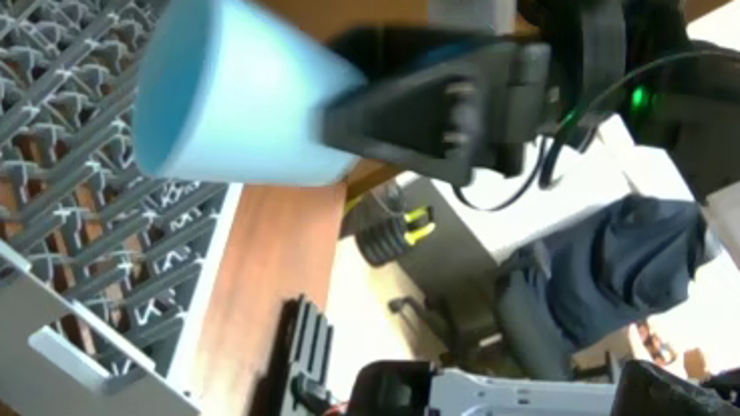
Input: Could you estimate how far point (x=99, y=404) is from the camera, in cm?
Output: About 40.0 centimeters
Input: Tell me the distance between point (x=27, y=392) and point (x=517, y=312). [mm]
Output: About 2386 millimeters
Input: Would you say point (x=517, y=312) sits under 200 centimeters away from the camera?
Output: No
